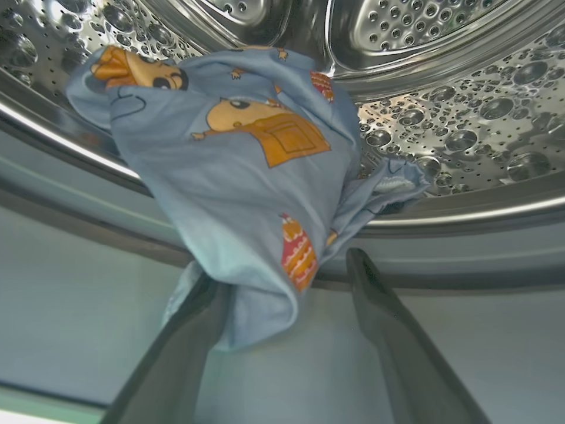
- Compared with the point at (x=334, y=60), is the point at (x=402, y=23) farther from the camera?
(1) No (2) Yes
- 1
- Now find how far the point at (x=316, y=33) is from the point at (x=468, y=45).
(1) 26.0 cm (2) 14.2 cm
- 2
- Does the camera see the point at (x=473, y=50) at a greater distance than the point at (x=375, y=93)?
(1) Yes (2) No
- 2
